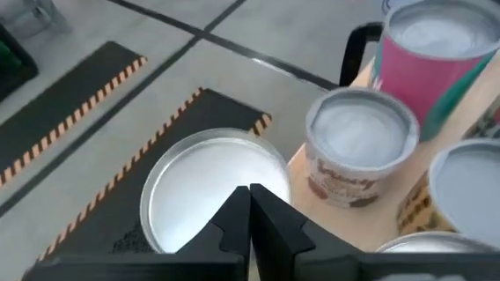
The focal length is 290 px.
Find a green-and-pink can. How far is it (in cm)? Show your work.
Position in the image: (440, 38)
Opposite edges: (386, 18), (473, 81)
Span in the image = √((473 − 386)² + (81 − 18)²) = 107 px
Physical span ≈ 6.2 cm
Distance = focal length × physical span / span in the image = 290 × 6.2 / 107 = 16.8 cm
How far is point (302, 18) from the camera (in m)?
1.822
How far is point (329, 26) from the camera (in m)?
1.735
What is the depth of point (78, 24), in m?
2.270
